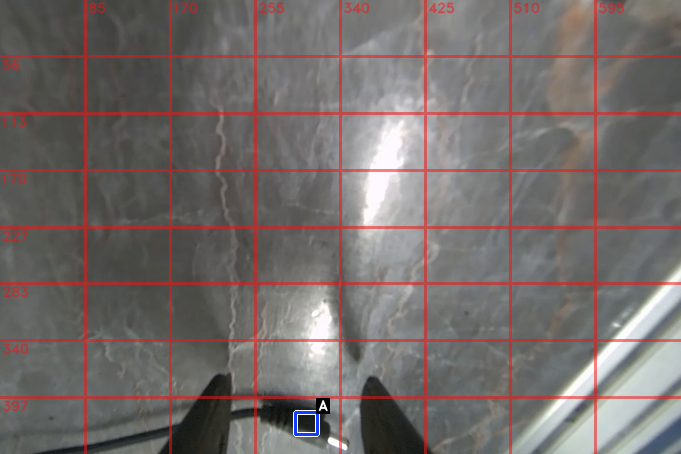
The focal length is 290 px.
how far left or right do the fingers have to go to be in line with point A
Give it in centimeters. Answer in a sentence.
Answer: Laterally, point A lies away from the gripper tips by 0.5 centimeters right.
